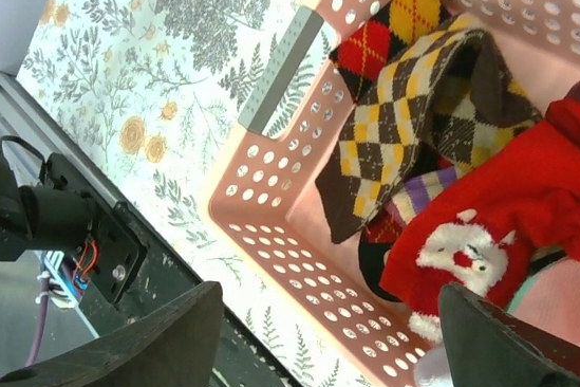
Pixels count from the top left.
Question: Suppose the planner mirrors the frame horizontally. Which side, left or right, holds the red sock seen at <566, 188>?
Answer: Left

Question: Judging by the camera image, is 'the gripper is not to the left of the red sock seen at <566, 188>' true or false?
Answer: False

